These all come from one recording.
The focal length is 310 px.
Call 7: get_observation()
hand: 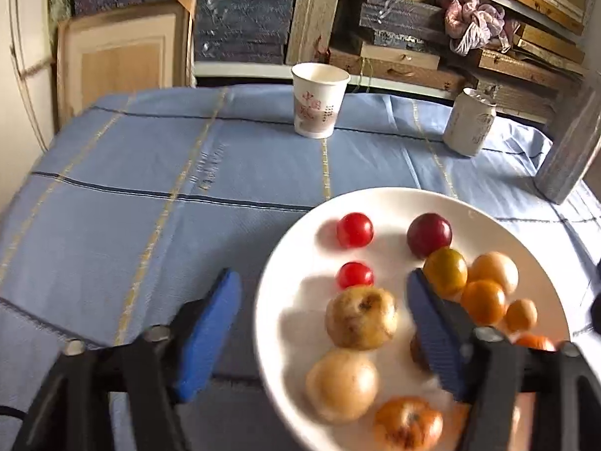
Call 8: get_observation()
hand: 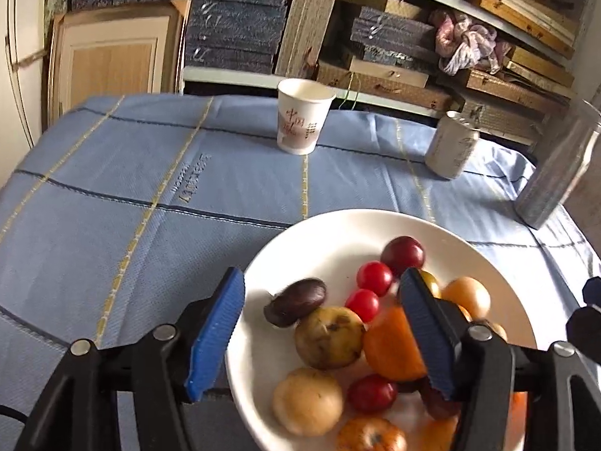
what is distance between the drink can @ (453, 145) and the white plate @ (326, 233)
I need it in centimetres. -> 25.3 centimetres
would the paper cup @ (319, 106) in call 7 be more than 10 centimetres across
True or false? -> False
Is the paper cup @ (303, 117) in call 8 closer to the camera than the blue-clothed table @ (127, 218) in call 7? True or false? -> False
